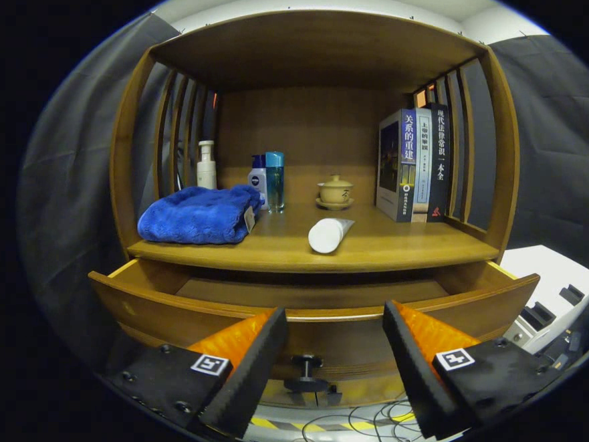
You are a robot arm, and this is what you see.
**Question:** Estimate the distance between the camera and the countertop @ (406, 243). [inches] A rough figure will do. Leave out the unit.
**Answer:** 11

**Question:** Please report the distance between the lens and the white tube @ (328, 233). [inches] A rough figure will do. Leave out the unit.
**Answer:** 10

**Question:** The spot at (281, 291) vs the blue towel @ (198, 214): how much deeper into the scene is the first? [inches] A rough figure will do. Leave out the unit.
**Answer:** 4

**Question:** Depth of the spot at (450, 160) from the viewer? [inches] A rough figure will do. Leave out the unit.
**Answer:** 13

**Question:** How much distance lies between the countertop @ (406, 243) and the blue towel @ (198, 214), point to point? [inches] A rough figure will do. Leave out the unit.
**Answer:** 11

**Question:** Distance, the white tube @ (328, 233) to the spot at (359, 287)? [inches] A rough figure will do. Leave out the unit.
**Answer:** 8

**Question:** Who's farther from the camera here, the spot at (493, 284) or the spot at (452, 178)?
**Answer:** spot at (452, 178)

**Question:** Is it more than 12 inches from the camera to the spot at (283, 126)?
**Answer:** yes

